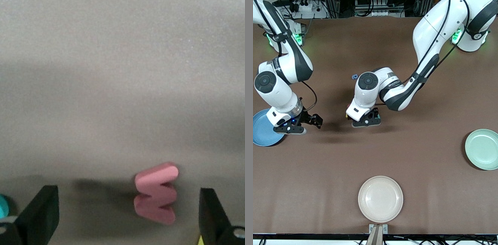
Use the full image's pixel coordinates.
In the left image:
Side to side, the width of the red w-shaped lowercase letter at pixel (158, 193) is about 0.9 in.
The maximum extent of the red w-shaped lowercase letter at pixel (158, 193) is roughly 1.3 in.
